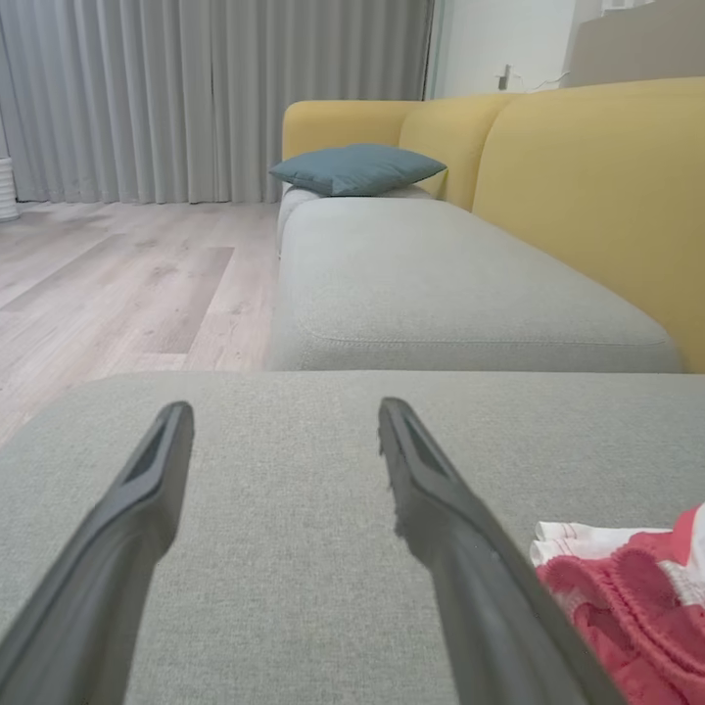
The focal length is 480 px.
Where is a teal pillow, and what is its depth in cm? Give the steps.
Location: (358, 169)
Opposite edges: (269, 173), (444, 167)
Span in the image = √((444 - 269)² + (173 - 167)²) = 175 px
Physical span ≈ 64.9 cm
Distance from the camera = focal length · physical span / span in the image = 480 · 64.9 / 175 = 178.0 cm
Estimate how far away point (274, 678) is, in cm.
21.2
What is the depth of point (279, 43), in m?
3.19
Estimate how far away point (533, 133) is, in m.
1.17
